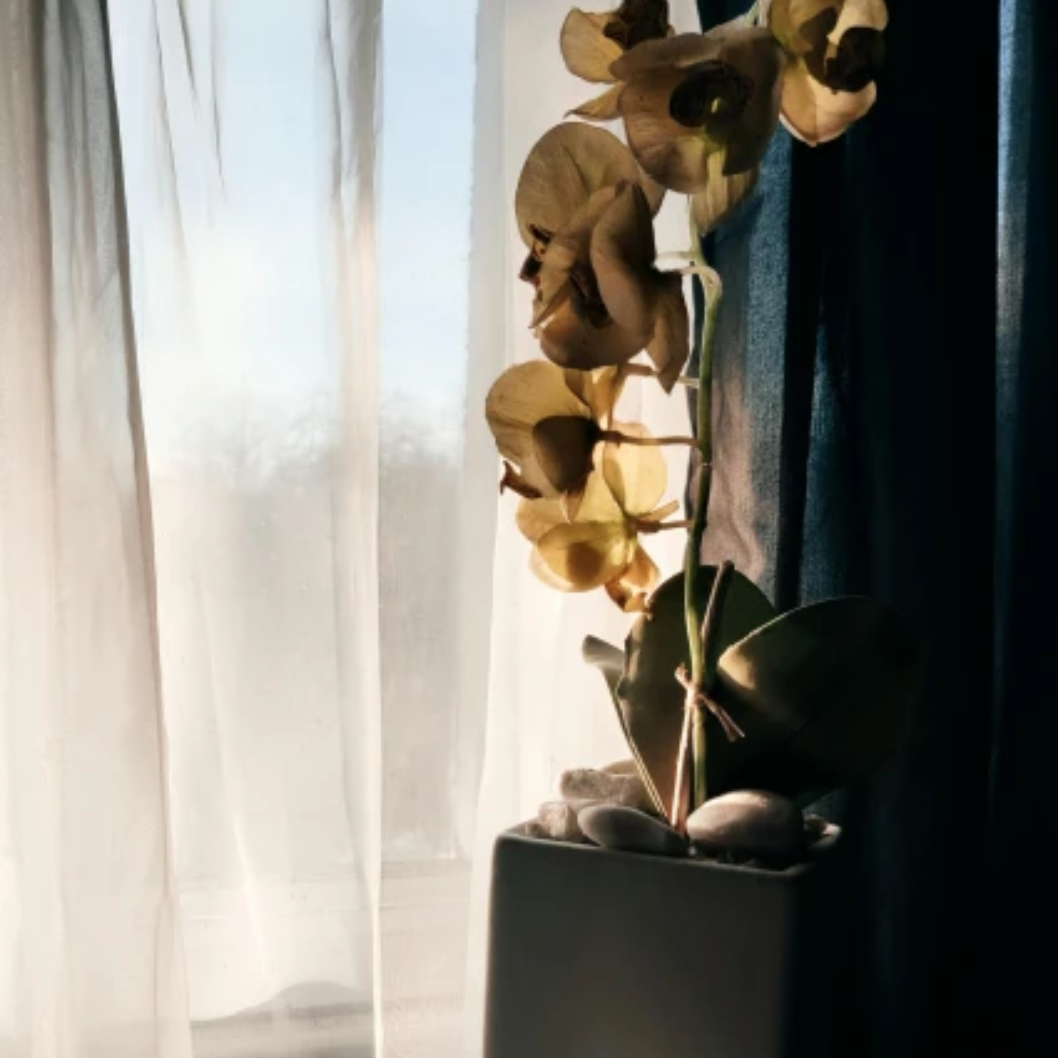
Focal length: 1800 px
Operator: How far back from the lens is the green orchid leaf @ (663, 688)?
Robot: 68.0 cm
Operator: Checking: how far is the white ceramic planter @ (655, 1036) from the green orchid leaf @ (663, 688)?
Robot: 13.9 cm
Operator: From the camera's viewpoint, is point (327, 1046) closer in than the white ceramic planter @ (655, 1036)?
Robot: no
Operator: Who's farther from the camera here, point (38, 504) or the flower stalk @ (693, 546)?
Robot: point (38, 504)
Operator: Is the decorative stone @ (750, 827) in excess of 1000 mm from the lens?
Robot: no
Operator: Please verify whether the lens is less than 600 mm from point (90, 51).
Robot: no
